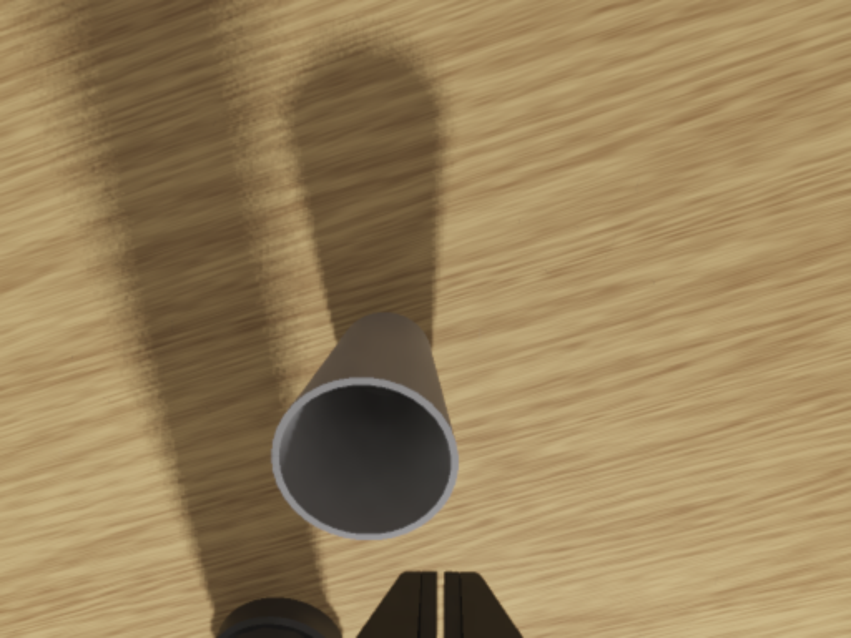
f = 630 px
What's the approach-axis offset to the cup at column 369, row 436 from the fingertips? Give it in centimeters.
22.7 cm forward.
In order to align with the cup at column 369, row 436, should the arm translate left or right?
Left, no doubt.
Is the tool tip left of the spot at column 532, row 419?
yes
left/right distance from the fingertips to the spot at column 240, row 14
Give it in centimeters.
Around 10.0 cm to the left.
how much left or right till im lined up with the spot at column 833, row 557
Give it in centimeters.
About 25.5 cm to the right, I think.
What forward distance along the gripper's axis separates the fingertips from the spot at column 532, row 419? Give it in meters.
Around 0.273 m to go.
